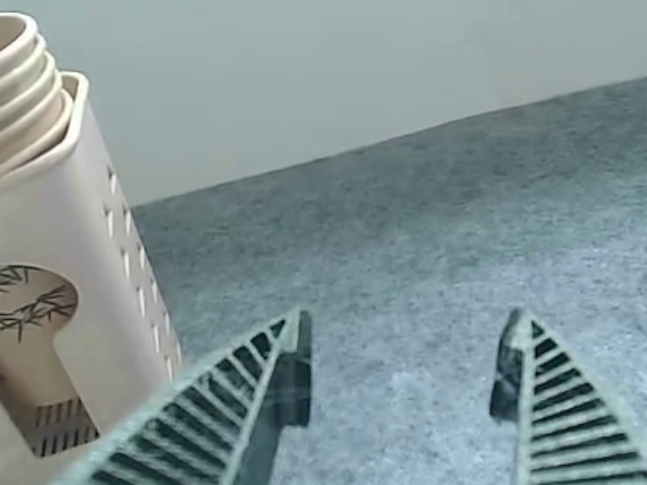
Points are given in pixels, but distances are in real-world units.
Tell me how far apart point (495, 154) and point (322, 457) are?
0.249m

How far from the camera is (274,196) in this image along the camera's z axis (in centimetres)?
47.0

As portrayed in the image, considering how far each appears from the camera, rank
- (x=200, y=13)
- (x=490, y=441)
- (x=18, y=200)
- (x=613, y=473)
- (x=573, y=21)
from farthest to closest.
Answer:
(x=573, y=21) > (x=200, y=13) > (x=490, y=441) > (x=18, y=200) > (x=613, y=473)

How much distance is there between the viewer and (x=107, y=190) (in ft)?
0.764

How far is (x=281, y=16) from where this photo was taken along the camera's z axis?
442 mm

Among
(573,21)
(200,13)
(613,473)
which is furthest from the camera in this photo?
(573,21)

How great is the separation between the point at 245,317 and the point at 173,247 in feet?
0.307

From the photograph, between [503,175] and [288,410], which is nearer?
[288,410]

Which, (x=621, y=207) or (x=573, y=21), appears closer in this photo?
(x=621, y=207)

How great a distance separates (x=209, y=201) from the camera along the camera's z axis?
48.0 cm

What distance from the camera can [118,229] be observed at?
23.2 centimetres

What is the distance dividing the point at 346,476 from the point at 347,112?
273 millimetres

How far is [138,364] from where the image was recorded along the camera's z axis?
0.779ft

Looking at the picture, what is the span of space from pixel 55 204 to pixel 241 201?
0.275 m

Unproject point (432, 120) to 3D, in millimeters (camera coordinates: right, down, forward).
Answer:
(79, -88, 504)

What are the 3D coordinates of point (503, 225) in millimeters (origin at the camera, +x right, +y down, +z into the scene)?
(102, -10, 397)

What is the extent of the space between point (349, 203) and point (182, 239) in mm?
107

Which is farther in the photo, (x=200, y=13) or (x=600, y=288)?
(x=200, y=13)

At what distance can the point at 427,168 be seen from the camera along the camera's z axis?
1.518 feet

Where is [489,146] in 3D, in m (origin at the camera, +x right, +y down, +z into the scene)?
(0.112, -0.065, 0.472)

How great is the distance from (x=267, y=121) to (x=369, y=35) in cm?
9.0

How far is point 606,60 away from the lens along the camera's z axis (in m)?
0.503

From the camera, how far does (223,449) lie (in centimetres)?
9.9
